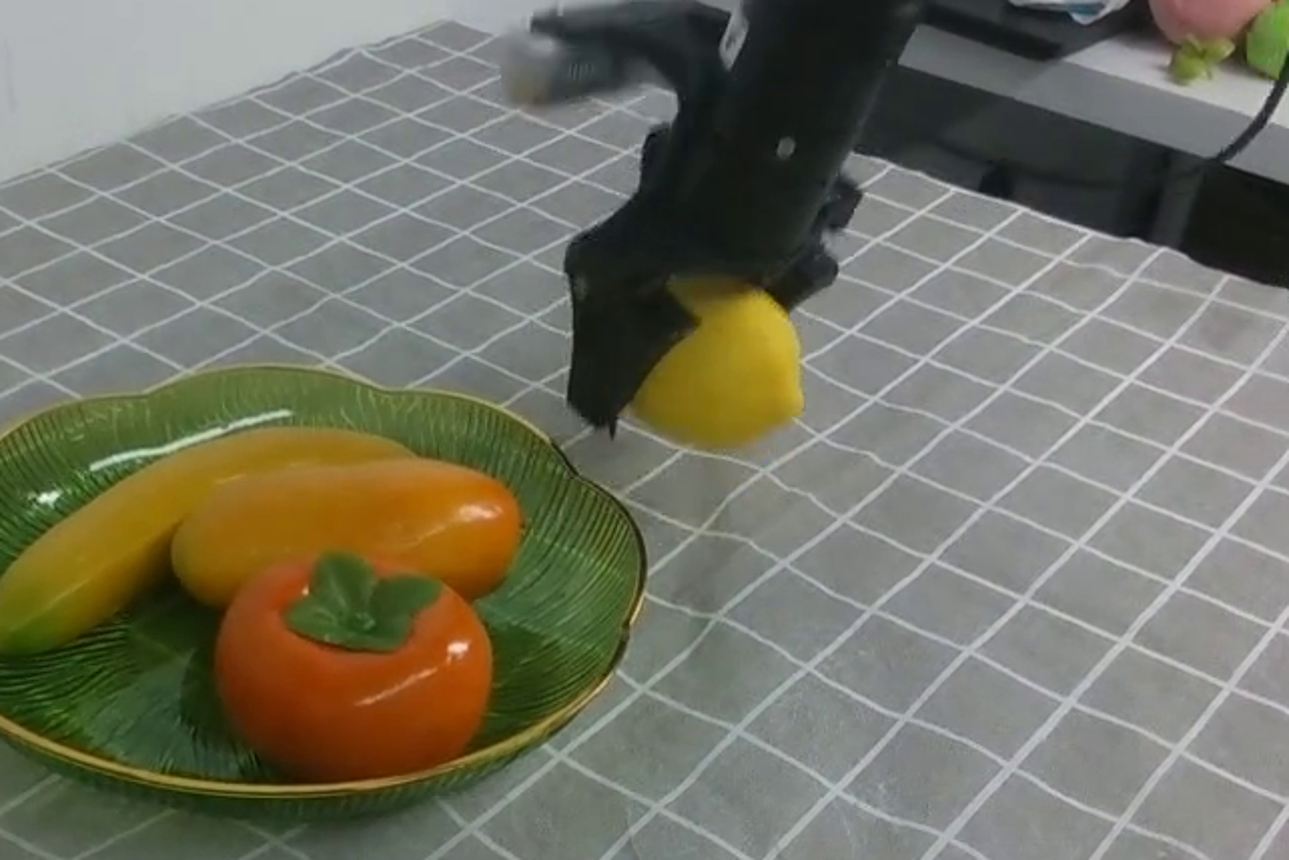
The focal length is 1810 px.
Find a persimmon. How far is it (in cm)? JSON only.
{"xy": [351, 644], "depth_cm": 53.7}
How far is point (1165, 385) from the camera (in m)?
0.809
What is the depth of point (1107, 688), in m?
0.630
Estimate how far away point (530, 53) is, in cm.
64.8
